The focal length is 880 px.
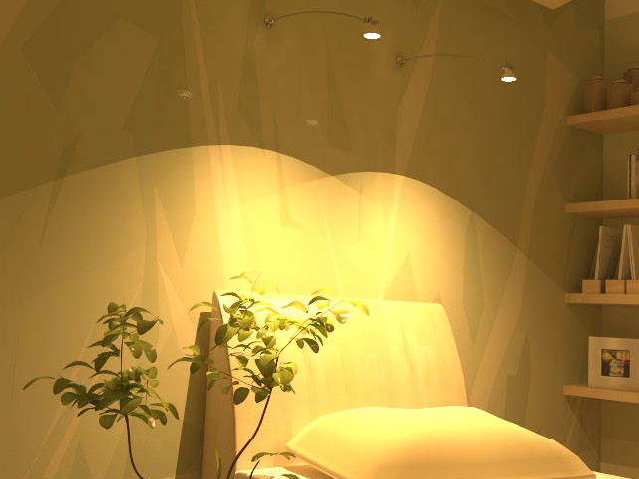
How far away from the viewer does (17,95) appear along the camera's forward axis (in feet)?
7.65

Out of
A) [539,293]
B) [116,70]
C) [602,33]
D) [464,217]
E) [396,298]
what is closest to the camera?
[116,70]

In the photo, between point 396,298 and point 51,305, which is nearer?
point 51,305

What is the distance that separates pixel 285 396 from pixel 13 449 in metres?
0.79

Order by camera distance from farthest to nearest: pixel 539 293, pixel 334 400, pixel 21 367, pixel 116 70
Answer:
pixel 539 293, pixel 334 400, pixel 116 70, pixel 21 367

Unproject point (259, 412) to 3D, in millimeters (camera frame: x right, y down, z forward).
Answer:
(-177, 506, 2578)

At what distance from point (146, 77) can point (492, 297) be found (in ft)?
5.67

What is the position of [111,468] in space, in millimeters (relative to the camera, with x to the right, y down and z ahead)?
(-587, 645, 2472)

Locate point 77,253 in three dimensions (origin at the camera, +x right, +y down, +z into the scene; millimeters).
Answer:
(-674, 38, 2428)

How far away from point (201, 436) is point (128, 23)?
126 centimetres

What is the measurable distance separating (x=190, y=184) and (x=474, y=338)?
1424mm

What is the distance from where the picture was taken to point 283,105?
2920mm

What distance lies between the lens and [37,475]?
91.9 inches

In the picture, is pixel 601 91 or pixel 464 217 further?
pixel 601 91

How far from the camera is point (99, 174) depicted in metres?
2.48

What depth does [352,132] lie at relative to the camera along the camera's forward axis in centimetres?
312

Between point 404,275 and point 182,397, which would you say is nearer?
point 182,397

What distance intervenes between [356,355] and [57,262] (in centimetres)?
103

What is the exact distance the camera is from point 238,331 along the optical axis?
7.36ft

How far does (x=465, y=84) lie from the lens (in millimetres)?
3528

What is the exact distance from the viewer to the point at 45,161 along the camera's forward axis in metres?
2.38

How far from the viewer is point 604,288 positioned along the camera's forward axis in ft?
12.6

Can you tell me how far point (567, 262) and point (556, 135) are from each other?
565mm
